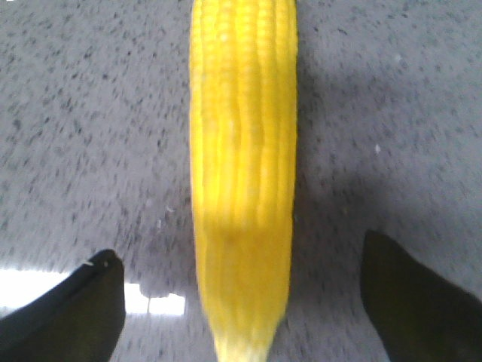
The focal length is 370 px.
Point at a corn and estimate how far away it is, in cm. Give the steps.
Location: (243, 39)
Endpoints: (191, 180), (294, 180)
Size in the image = 294 - 191 = 103 px
True size ≈ 4.5 cm
Depth = focal length * true size / size in the image = 370 * 4.5 / 103 = 16.2 cm
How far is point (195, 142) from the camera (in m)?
0.159
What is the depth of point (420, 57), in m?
0.211
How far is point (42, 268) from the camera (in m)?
0.183
